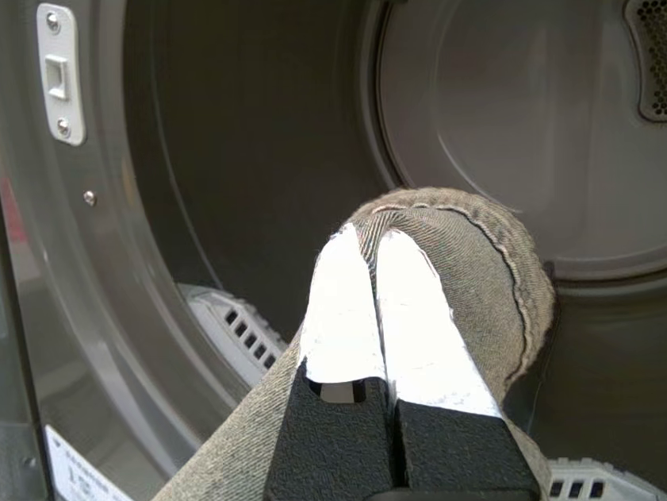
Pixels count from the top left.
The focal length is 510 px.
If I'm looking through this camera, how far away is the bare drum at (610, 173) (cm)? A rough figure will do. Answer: Its depth is about 76 cm.
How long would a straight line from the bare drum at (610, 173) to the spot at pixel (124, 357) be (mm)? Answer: Roughly 706 mm.
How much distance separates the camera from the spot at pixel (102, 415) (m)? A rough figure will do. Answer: It's roughly 0.40 m from the lens.
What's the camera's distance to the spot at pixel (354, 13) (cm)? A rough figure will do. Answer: It's 79 cm away.
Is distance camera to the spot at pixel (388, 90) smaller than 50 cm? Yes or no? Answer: no
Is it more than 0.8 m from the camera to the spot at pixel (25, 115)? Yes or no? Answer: no
